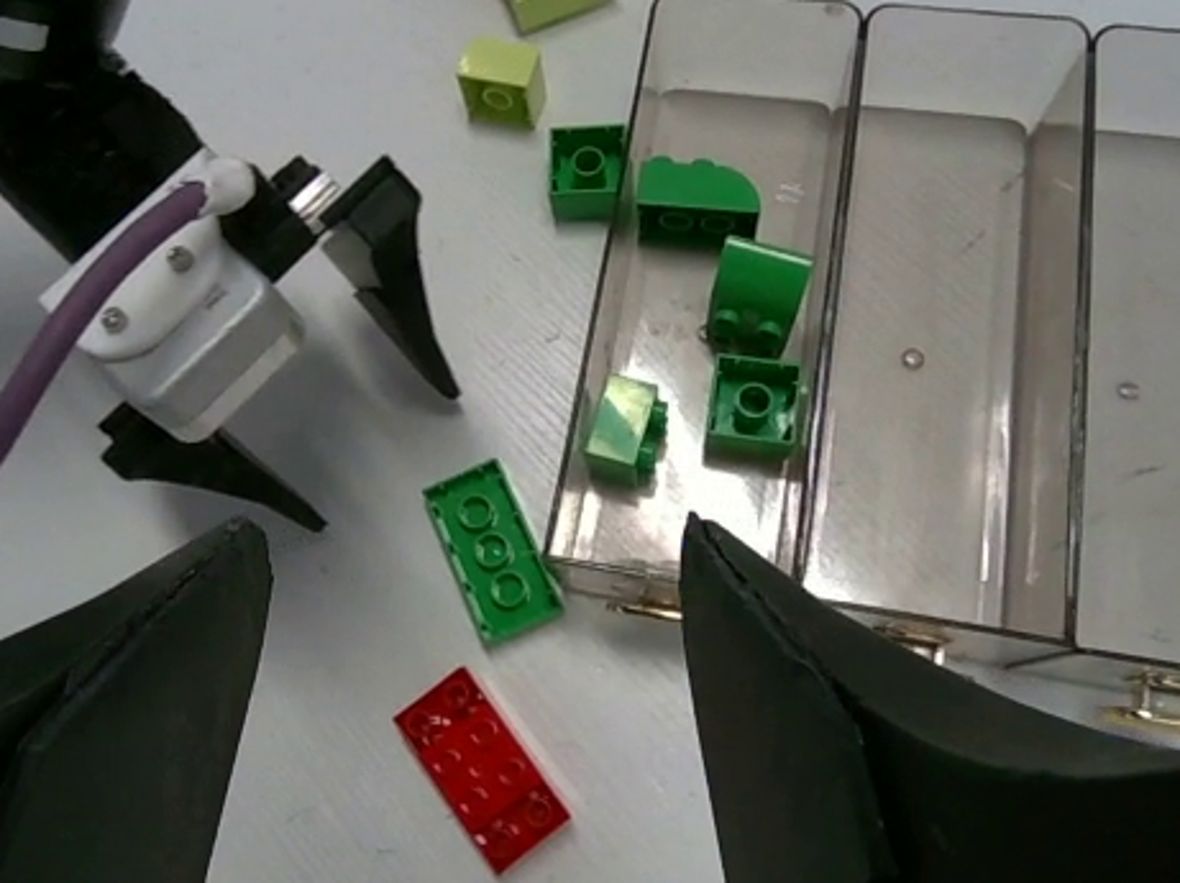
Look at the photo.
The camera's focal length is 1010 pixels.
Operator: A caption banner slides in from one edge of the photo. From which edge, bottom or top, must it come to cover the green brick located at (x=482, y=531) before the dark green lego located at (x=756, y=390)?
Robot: bottom
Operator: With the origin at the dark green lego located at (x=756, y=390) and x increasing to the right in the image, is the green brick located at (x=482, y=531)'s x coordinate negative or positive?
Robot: negative
